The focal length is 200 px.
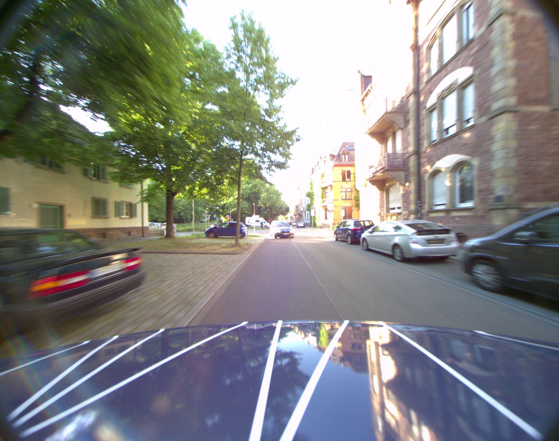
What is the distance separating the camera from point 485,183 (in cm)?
761

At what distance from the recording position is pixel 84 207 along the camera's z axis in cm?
1362

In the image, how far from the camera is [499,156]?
7108mm

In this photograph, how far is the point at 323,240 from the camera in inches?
650

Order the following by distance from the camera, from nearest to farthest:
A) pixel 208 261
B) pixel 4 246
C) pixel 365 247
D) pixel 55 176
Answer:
pixel 4 246, pixel 208 261, pixel 365 247, pixel 55 176

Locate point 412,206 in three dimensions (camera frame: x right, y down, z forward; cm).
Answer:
(769, -93, 1146)

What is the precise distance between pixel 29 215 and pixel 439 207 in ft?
71.9

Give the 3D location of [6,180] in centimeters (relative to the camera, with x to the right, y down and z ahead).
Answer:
(-1359, -209, 975)

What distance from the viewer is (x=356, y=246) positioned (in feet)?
40.1

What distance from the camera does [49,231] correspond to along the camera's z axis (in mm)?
11689

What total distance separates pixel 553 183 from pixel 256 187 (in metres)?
45.0

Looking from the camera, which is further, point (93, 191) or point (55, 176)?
point (93, 191)

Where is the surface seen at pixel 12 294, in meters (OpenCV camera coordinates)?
(-2.88, 0.77, 2.11)

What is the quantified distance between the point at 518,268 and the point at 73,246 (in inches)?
307

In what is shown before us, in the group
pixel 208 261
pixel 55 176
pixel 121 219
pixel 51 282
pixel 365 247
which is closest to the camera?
pixel 51 282

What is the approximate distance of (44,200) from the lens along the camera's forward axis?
1132 centimetres

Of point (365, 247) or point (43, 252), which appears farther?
point (365, 247)

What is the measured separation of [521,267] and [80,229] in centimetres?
2031

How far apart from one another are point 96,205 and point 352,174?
3444 centimetres

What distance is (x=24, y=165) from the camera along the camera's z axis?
1040 centimetres

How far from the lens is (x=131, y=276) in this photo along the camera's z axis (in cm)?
347

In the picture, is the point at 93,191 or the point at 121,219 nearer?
the point at 93,191

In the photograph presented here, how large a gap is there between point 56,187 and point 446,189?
21.7 meters
